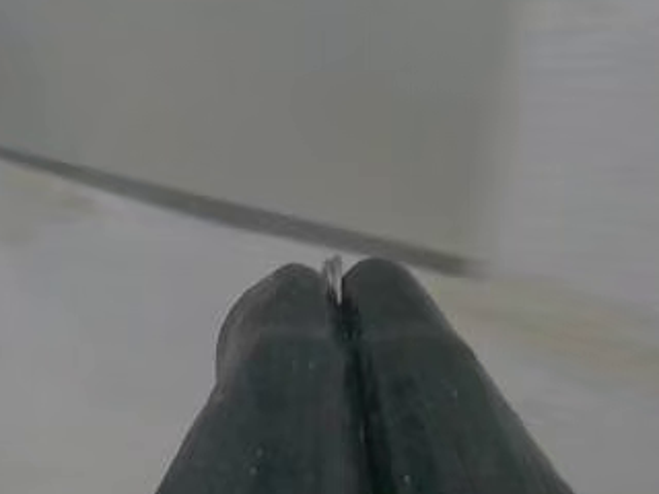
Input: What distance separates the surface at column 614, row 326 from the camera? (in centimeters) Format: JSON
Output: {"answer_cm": 31.9}
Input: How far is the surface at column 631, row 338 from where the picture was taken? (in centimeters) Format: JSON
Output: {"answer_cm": 31.7}
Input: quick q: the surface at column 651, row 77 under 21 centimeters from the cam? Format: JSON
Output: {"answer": false}
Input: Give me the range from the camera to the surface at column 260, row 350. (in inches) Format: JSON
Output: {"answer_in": 2.9}
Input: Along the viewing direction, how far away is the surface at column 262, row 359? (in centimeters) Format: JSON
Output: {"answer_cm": 7.3}
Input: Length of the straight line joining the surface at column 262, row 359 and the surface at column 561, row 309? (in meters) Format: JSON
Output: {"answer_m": 0.268}
